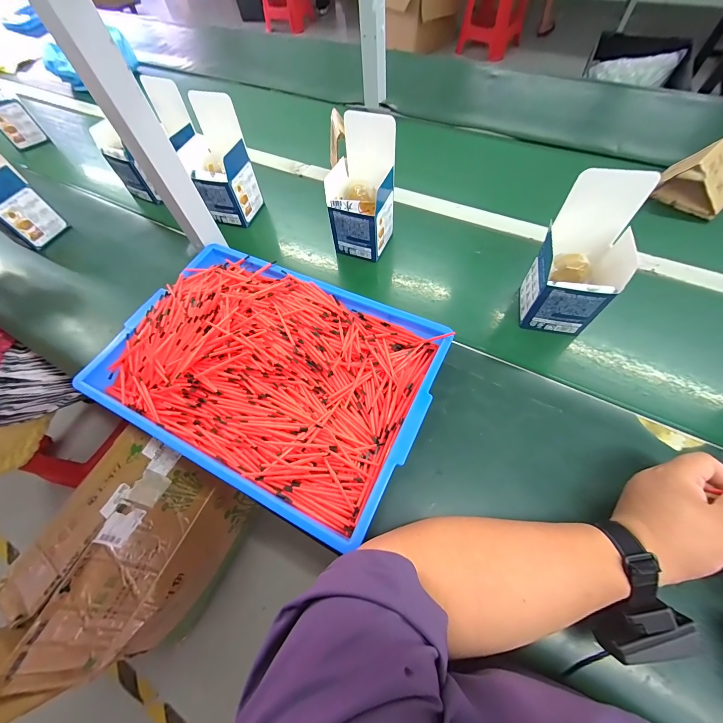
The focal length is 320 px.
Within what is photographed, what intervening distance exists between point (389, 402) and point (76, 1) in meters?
0.504

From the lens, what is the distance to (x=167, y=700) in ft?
2.702

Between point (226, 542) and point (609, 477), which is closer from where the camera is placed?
point (609, 477)

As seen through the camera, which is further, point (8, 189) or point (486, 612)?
point (8, 189)

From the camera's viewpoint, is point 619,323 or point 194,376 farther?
point 619,323

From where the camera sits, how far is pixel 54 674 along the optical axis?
56.2cm

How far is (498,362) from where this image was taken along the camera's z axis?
430 millimetres

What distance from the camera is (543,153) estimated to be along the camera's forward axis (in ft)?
2.249

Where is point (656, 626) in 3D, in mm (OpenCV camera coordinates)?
(234, 210, 250)

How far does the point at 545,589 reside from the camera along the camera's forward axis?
255mm

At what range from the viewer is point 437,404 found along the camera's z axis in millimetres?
414

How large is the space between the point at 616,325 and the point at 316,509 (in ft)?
2.329

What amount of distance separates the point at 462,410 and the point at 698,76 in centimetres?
233.3

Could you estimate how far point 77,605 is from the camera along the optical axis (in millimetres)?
592

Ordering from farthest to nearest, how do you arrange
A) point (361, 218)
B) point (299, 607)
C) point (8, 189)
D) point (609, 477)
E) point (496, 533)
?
point (8, 189) → point (361, 218) → point (609, 477) → point (496, 533) → point (299, 607)

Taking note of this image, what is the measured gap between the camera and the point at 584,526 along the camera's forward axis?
0.950 ft

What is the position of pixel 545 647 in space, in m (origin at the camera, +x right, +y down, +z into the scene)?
(0.175, 0.272, 0.299)

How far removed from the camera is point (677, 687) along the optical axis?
27.2 cm

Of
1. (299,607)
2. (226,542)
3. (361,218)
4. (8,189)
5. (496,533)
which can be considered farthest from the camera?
(226,542)

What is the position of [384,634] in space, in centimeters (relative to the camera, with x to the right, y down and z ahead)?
(1.4, 16.5, 19.0)

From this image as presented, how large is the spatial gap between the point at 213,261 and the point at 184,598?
0.897 metres

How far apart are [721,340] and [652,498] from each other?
46.9 centimetres

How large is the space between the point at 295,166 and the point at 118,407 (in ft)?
1.996
